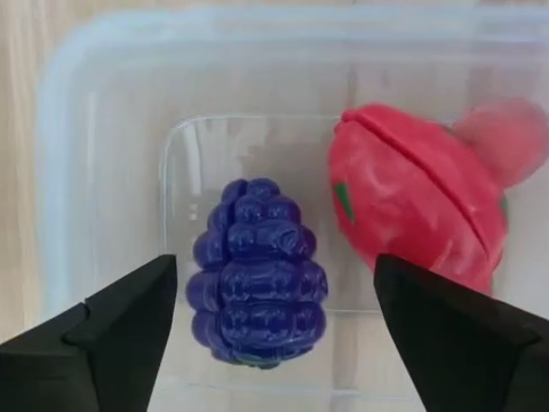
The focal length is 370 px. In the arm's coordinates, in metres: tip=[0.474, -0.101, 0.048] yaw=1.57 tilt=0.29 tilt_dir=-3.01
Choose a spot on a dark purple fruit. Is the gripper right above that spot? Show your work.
Dark purple fruit: pixel (257, 272)
Where the gripper would land: (279, 271)
Gap right in the image ≈ -0.007 m
Gap up in the image ≈ 0.000 m
Image right, in the arm's axes = (cos(yaw), sin(yaw)) = (cos(1.57), sin(1.57)) = (0.001, 1.000)
Image up, in the arm's axes = (-sin(yaw), cos(yaw)) = (-1.000, 0.001)
Move = gap right × image right + gap up × image up = -0.007 × (0.001, 1.000) + 0.000 × (-1.000, 0.001) = (0.000, -0.007) m
Goal = tip + move = (0.474, -0.101) + (0.000, -0.007) = (0.474, -0.108) m
Distance to move = √(0.000² + (-0.007)²) = 0.007 m
Lined up (within 0.02 m)? 0.007 < 0.02, so yes
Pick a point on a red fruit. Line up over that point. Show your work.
Red fruit: pixel (408, 196)
Where the gripper would land: (279, 271)
Gap right in the image ≈ 0.037 m
Gap up in the image ≈ 0.023 m
Image right, in the arm's axes = (cos(yaw), sin(yaw)) = (cos(1.57), sin(1.57)) = (0.001, 1.000)
Image up, in the arm's axes = (-sin(yaw), cos(yaw)) = (-1.000, 0.001)
Move = gap right × image right + gap up × image up = 0.037 × (0.001, 1.000) + 0.023 × (-1.000, 0.001) = (-0.023, 0.037) m
Goal = tip + move = (0.474, -0.101) + (-0.023, 0.037) = (0.451, -0.064) m
Distance to move = √((-0.023)² + 0.037²) = 0.044 m
Lined up before moving (within 0.02 m)? 0.044 ≥ 0.02, so no
